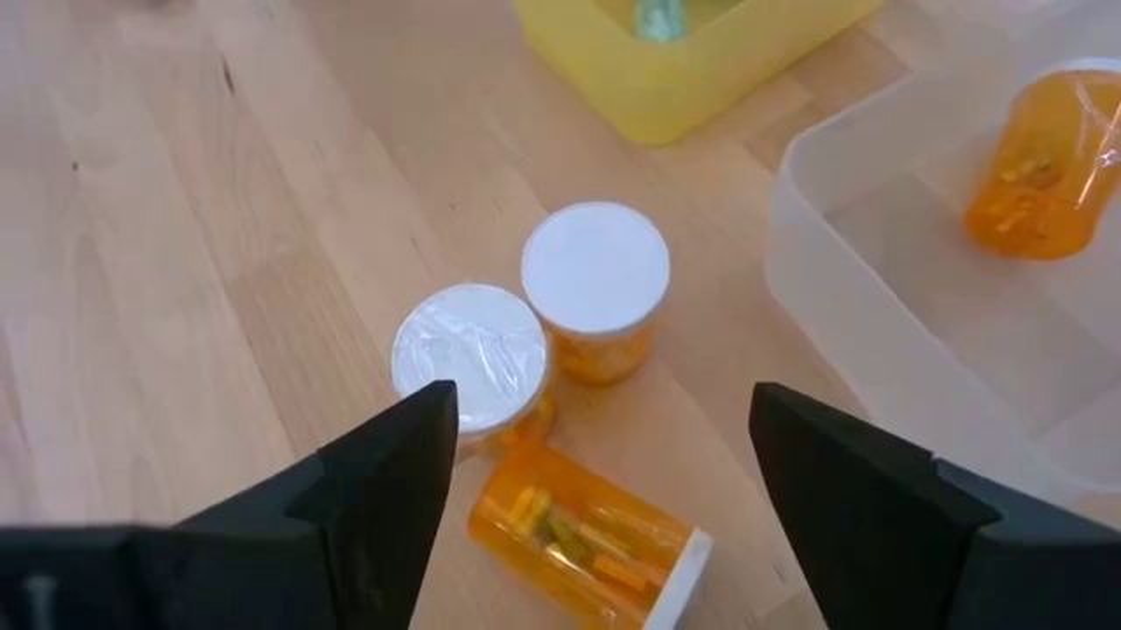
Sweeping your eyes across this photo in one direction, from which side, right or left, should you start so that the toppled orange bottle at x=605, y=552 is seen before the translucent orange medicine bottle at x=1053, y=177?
Left
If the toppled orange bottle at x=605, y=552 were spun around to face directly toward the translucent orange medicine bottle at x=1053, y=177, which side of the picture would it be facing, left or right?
Right
